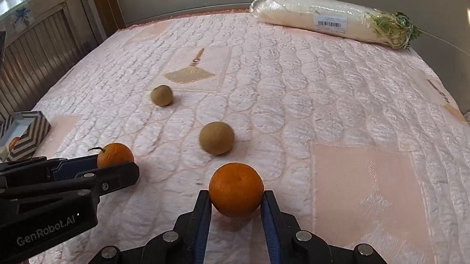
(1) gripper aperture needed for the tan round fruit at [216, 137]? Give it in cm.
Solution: 2.7 centimetres
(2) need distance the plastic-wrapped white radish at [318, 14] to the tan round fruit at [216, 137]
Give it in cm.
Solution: 30.3 centimetres
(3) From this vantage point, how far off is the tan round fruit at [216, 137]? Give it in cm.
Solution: 15.5 centimetres
